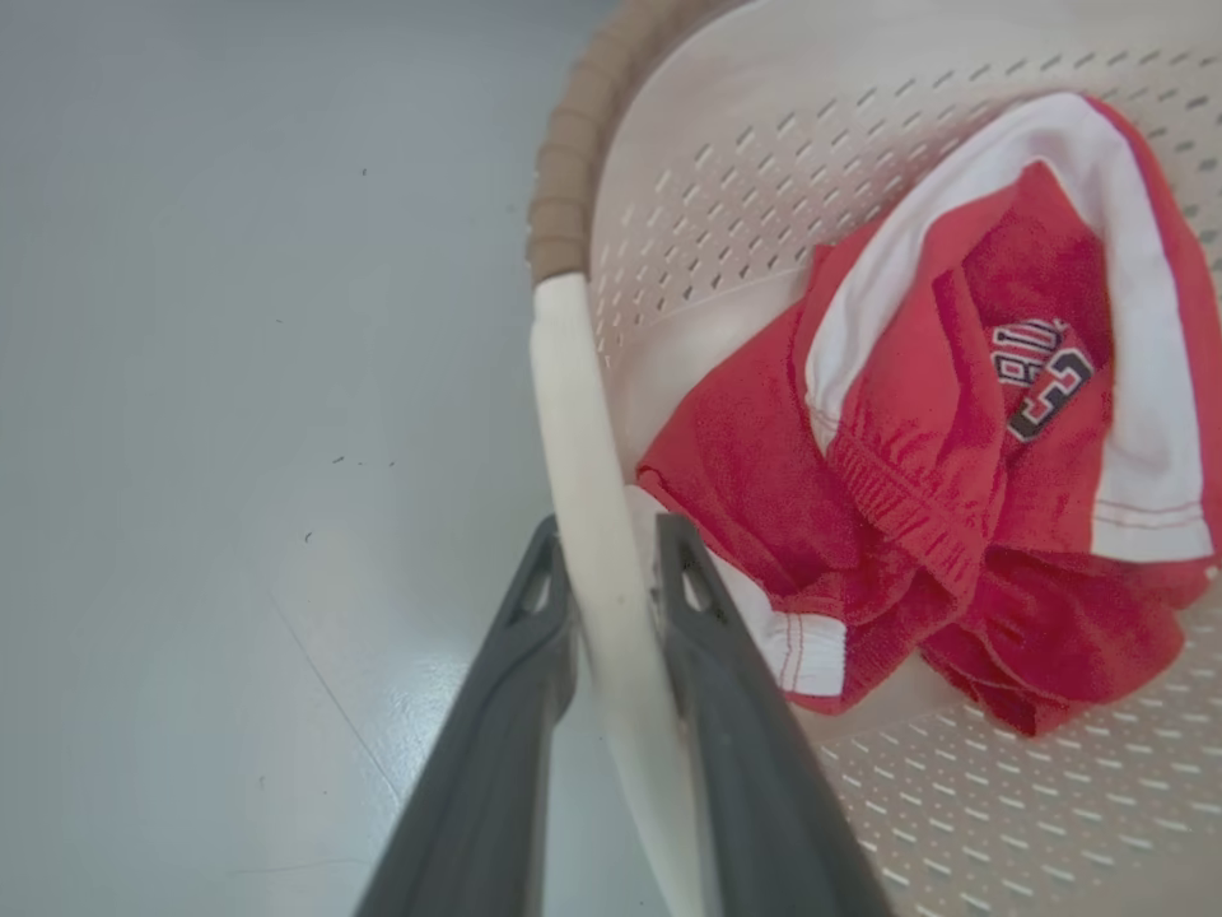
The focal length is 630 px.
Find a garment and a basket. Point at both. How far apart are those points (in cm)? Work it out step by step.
Garment: pixel (937, 457), depth ≈ 18.0 cm
Basket: pixel (1091, 815), depth ≈ 17.9 cm
Gap in the image plane ≈ 11.7 cm
Depth gap = 18.0 - 17.9 = 0.1 cm
Distance = √(gap in the image plane² + depth gap²) = √(11.7² + 0.1²) = 11.7 cm
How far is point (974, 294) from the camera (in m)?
0.20
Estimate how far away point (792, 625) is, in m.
0.20
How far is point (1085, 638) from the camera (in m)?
0.20
